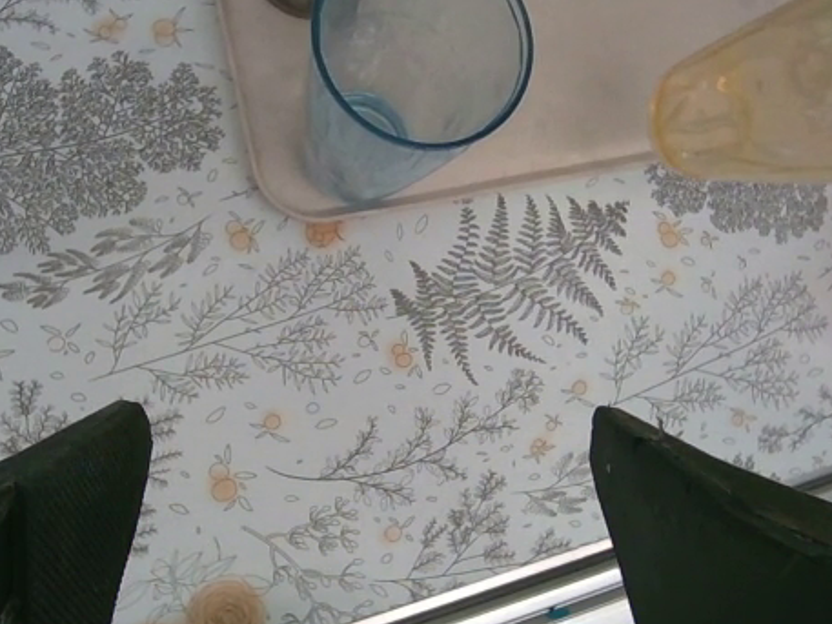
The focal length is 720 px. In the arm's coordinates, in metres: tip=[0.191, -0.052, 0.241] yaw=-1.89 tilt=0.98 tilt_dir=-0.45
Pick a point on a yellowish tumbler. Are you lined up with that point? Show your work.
Yellowish tumbler: pixel (831, 90)
Spot straight below the gripper: (283, 405)
Gap right in the image ≈ 0.175 m
Gap up in the image ≈ 0.111 m
Image right, in the arm's axes = (cos(yaw), sin(yaw)) = (cos(-1.89), sin(-1.89)) = (-0.314, -0.949)
Image up, in the arm's axes = (-sin(yaw), cos(yaw)) = (0.949, -0.314)
Move = gap right × image right + gap up × image up = 0.175 × (-0.314, -0.949) + 0.111 × (0.949, -0.314) = (0.050, -0.201) m
New position = tip + move = (0.191, -0.052) + (0.050, -0.201) = (0.241, -0.253) m
Distance to move = √(0.050² + (-0.201)²) = 0.207 m
Lined up (within 0.02 m)? 0.207 ≥ 0.02, so no
